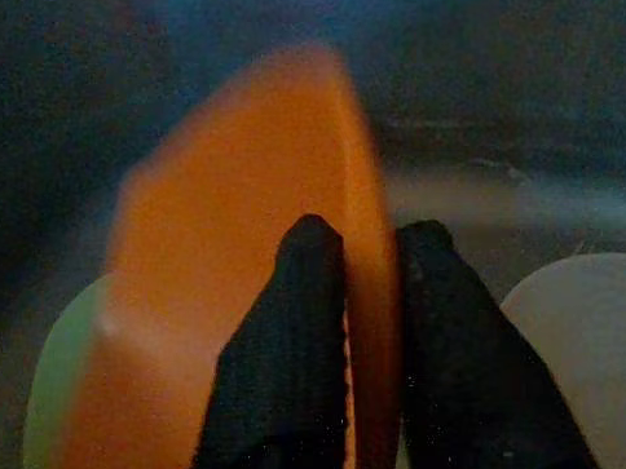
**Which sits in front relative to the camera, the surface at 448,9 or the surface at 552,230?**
The surface at 448,9.

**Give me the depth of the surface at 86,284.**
Roughly 31.0 cm.

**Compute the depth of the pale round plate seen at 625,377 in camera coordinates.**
Roughly 24.0 cm.

